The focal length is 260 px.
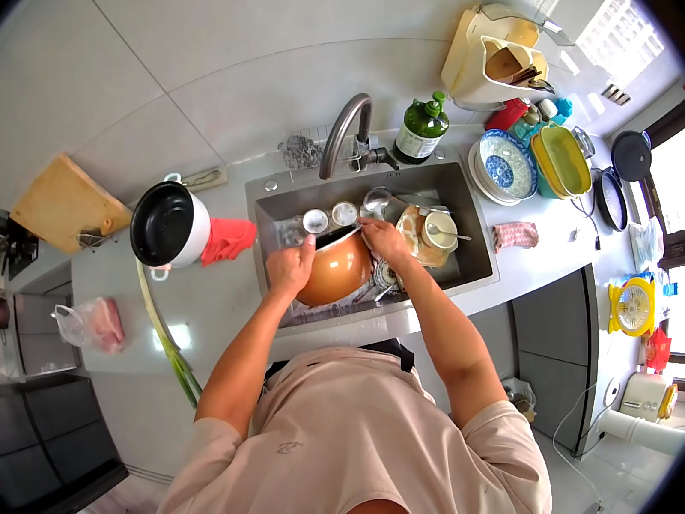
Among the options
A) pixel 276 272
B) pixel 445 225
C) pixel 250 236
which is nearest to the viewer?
pixel 276 272

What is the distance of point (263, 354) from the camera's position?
406 mm

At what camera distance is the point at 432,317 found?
42.4 centimetres

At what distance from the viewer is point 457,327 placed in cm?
38.8

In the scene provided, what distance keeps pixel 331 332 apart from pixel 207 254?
39.1cm

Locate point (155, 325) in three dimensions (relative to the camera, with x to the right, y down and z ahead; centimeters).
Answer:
(-55.2, 20.3, 61.6)

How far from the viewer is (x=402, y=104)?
616 mm

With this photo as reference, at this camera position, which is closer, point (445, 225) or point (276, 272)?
point (276, 272)

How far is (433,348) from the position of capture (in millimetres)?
427

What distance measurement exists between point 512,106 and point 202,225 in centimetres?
95.9

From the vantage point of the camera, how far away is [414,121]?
0.560 m

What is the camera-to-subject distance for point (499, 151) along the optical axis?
0.692 metres

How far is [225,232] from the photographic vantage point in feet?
2.185

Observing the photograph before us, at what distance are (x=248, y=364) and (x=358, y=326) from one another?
13.42 inches

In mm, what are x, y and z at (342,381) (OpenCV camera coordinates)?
(1, 198, 385)

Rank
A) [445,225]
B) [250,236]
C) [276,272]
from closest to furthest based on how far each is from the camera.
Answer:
[276,272] → [250,236] → [445,225]

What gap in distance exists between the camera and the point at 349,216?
83.8 cm

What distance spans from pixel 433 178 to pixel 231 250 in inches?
29.44

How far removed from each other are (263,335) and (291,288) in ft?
0.325

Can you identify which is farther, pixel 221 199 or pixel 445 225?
pixel 445 225

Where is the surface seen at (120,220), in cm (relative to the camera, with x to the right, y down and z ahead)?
(-66.3, -11.4, 57.3)

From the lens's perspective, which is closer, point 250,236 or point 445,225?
point 250,236

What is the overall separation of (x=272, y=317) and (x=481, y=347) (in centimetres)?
35.9
